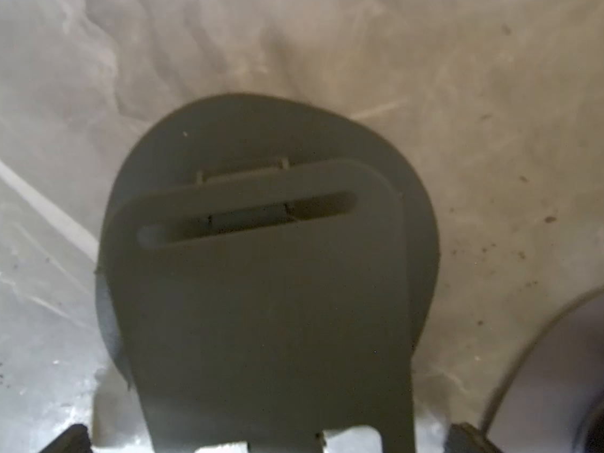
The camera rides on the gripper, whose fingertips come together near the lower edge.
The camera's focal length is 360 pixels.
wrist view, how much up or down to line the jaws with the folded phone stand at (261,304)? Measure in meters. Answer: Up by 0.044 metres.
